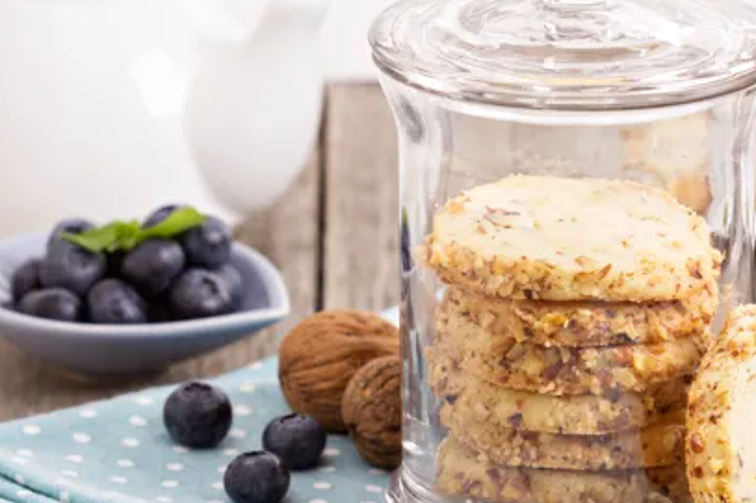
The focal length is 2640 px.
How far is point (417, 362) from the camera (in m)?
0.572
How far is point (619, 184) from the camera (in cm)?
55.9
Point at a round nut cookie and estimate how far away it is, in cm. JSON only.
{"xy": [571, 242], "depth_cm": 53.5}
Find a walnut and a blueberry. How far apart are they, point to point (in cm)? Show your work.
Walnut: at (331, 361), depth ≈ 61.2 cm
Blueberry: at (197, 414), depth ≈ 60.2 cm
Offset in the image plane ≈ 3.2 cm
Depth offset = 61.2 - 60.2 = 1.0 cm
Straight-line distance = √(offset in the image plane² + depth offset²) = √(3.2² + 1.0²) = 3.4 cm
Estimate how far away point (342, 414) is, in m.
0.606
